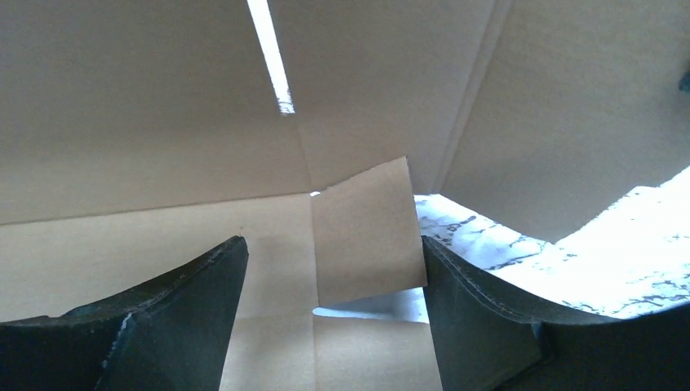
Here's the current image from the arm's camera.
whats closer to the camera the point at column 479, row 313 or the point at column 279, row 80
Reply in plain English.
The point at column 479, row 313 sits closer.
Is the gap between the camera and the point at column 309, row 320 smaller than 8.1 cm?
No.
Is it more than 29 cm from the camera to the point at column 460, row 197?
No.
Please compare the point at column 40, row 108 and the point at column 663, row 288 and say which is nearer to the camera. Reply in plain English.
The point at column 40, row 108 is closest.
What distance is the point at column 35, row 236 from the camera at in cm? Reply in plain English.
Roughly 18.2 cm from the viewpoint.
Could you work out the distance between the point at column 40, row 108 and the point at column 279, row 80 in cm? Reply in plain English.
About 8.0 cm.
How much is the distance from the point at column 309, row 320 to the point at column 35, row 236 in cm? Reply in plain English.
Around 15.2 cm.
